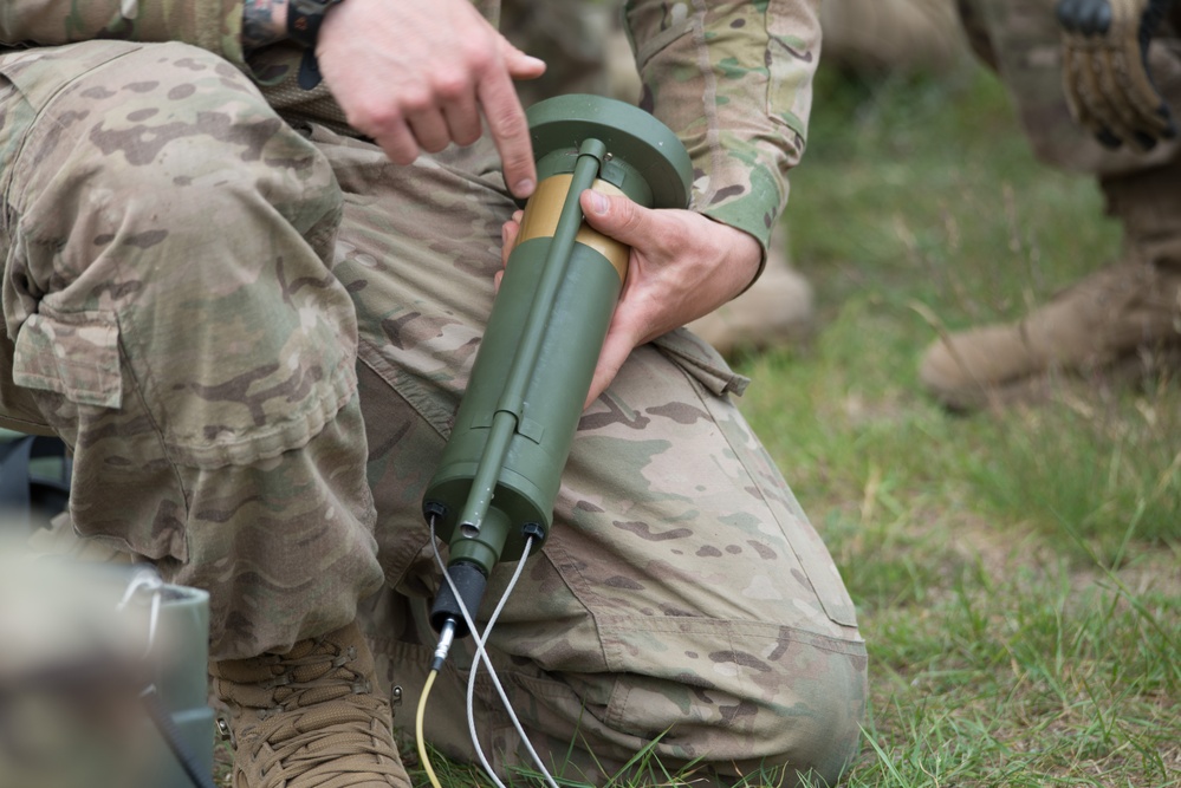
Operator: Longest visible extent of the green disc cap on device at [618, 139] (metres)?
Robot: 0.11m.
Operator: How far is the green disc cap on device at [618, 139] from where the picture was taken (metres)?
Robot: 1.30m.
